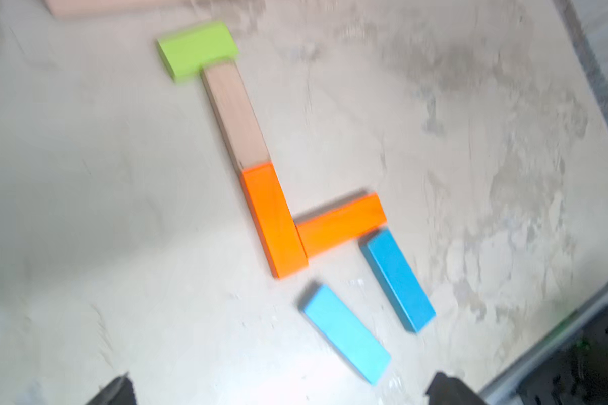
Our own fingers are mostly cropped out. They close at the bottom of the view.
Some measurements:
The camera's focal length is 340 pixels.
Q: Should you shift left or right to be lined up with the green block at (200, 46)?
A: left
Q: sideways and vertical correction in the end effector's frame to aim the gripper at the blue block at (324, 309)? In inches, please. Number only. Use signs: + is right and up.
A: (1.0, -4.5)
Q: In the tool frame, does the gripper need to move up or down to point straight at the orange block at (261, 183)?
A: down
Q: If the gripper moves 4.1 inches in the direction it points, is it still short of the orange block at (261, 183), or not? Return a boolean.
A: True
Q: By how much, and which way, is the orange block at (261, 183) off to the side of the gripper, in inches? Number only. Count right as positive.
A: -1.1
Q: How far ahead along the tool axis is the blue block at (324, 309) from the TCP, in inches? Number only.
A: 6.1
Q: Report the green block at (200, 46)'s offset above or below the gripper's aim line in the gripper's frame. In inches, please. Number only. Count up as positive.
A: 2.8
